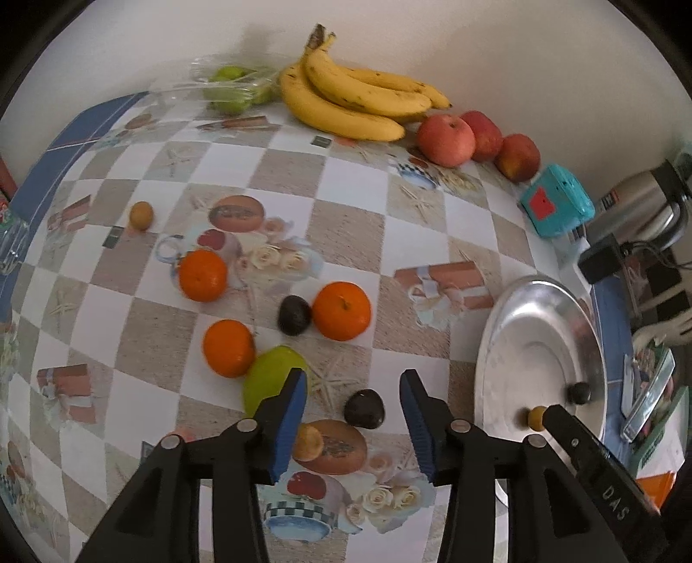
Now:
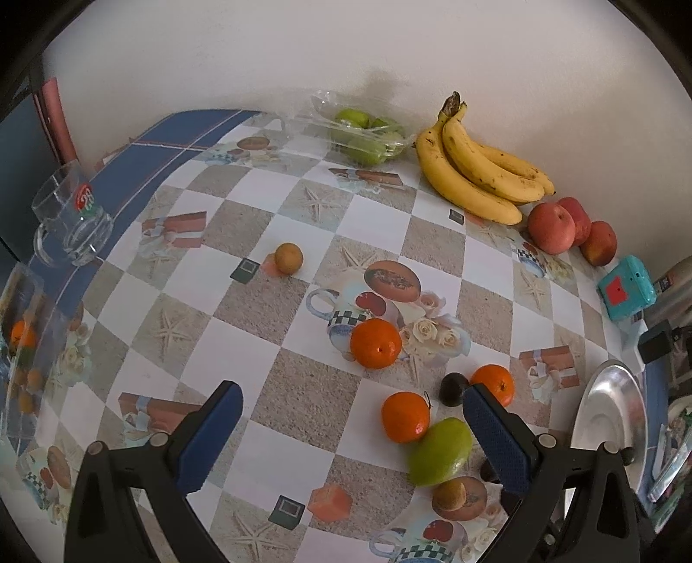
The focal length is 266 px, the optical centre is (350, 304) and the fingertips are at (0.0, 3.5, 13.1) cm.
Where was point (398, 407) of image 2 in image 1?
[215, 336]
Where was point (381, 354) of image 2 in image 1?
[201, 283]
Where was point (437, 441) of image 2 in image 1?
[259, 371]
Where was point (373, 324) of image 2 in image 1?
[194, 257]
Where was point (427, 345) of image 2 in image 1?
[266, 272]
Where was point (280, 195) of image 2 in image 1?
[146, 161]
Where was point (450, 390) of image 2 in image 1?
[282, 315]
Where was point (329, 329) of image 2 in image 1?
[172, 271]
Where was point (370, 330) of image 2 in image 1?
[191, 263]
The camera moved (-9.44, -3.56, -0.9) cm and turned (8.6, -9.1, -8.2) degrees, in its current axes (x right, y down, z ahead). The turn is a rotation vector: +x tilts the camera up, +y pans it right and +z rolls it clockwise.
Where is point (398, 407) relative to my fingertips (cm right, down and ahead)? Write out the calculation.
In image 1: (215, 336)
Lens distortion: too large to triangulate
Depth by eye ≈ 16.0 cm
Right of the camera ≈ 3.1 cm
Down from the camera ≈ 6.6 cm
From the fingertips = (right, down, depth) - fingertips = (3.1, 6.6, 16.0) - (0.0, 3.5, 13.1) = (3.1, 3.1, 2.9) cm
Is that point where the fingertips would close? no
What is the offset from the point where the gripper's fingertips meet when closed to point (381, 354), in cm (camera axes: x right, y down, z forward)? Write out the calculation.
In image 1: (201, 283)
Lens distortion: too large to triangulate
Depth by eye ≈ 18.1 cm
Right of the camera = (x - centre x) × depth / focal length = (381 - 350) × 18.1 / 266 = 2.1 cm
Down from the camera = (y - centre y) × depth / focal length = (354 - 304) × 18.1 / 266 = 3.4 cm
From the fingertips = (right, down, depth) - fingertips = (2.1, 3.4, 18.1) - (0.0, 3.5, 13.1) = (2.1, -0.1, 5.0) cm
Is that point where the fingertips would close? no
